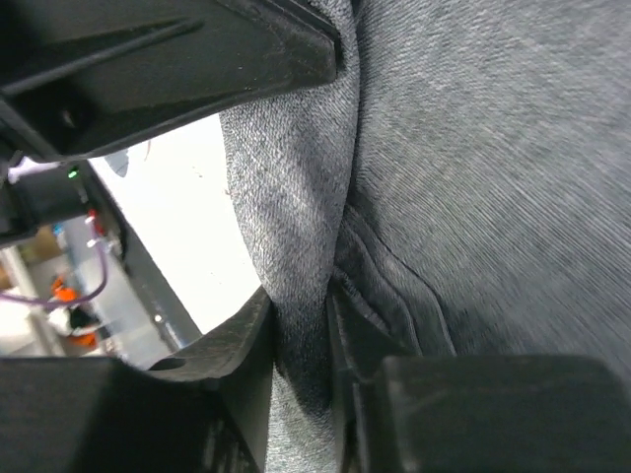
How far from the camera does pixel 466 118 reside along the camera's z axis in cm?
10.2

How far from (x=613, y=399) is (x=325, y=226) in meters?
0.10

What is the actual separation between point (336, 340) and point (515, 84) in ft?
0.24

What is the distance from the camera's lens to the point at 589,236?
0.299 feet

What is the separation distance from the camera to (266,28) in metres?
0.09

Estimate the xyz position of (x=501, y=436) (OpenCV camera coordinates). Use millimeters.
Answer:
(14, 15, 30)

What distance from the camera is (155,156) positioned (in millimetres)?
274

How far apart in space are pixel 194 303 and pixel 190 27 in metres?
0.27

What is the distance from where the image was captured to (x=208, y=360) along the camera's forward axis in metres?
0.08

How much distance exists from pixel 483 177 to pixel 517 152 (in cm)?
1.1

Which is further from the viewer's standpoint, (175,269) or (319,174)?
(175,269)

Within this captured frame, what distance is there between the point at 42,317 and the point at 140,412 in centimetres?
236.2

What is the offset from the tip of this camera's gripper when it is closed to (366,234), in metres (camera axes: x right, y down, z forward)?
(0.024, -0.021, -0.005)

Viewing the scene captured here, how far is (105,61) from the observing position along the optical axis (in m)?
0.10

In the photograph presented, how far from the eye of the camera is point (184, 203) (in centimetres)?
26.6

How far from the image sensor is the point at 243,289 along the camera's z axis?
246 millimetres

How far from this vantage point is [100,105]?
0.363 ft

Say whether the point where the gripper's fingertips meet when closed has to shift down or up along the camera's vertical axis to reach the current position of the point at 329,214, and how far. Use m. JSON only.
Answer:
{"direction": "up", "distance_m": 0.028}

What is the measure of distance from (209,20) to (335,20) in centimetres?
3.6

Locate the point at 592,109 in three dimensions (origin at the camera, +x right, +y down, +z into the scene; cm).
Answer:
(5.9, -2.8, 8.2)

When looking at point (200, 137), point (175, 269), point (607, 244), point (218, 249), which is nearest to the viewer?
point (607, 244)

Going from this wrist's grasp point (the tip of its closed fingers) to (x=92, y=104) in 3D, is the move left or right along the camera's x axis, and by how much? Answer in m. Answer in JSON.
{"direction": "left", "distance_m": 0.059}

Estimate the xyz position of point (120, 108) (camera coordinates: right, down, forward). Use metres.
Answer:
(-0.058, -0.038, 0.112)

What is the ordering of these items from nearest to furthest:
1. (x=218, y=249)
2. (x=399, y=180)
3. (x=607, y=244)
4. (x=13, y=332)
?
1. (x=607, y=244)
2. (x=399, y=180)
3. (x=218, y=249)
4. (x=13, y=332)

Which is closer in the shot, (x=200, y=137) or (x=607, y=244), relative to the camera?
(x=607, y=244)

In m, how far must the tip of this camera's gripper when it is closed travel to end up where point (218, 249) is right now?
0.12

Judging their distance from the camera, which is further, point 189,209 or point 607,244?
point 189,209
